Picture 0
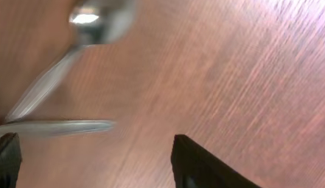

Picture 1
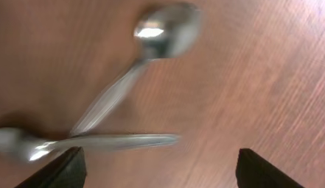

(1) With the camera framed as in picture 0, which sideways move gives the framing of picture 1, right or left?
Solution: left
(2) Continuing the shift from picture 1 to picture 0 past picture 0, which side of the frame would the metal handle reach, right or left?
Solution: left
